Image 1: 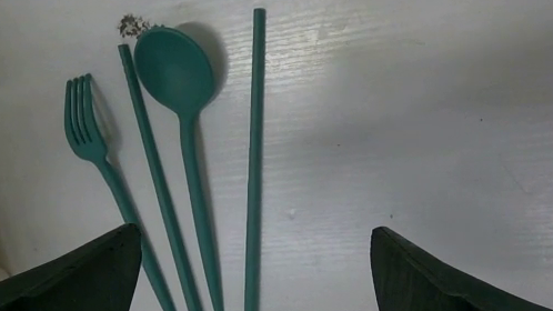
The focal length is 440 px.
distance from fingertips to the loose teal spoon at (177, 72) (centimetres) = 10
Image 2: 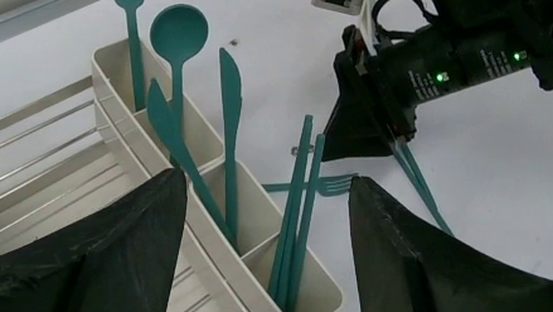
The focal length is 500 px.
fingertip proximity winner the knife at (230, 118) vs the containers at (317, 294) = knife
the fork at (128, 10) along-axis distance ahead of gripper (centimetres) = 23
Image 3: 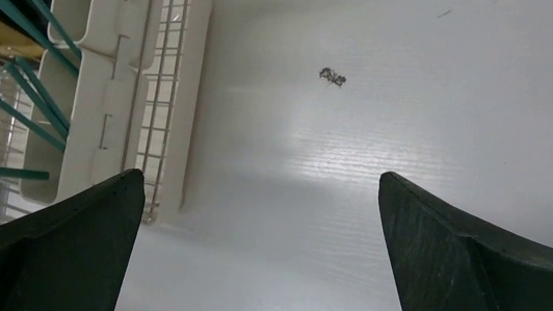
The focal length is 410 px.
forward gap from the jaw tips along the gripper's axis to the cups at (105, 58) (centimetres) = 18
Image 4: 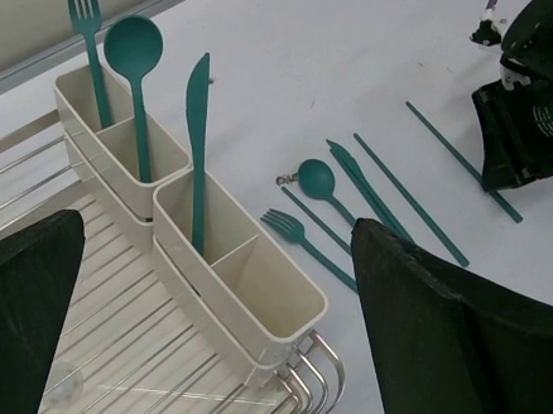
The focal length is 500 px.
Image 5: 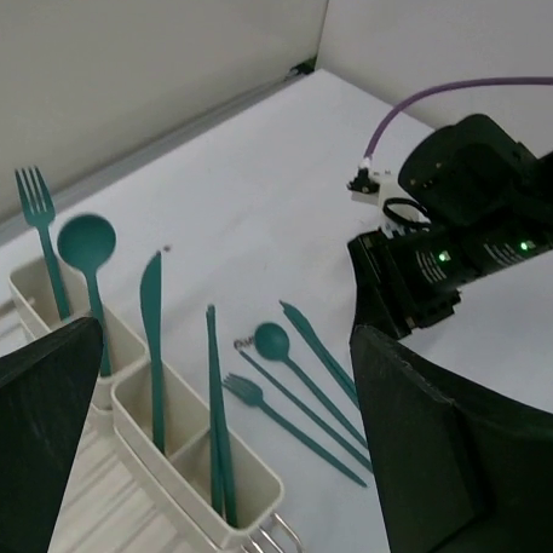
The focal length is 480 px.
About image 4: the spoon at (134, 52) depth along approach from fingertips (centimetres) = 20
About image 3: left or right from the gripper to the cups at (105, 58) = left
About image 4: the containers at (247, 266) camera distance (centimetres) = 34
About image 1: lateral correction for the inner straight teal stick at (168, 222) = left
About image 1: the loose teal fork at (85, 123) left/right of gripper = left
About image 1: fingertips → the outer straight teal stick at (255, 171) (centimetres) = 8
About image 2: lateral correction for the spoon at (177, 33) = left
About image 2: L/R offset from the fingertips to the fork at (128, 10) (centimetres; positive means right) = -12
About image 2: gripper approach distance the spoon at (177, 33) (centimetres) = 19
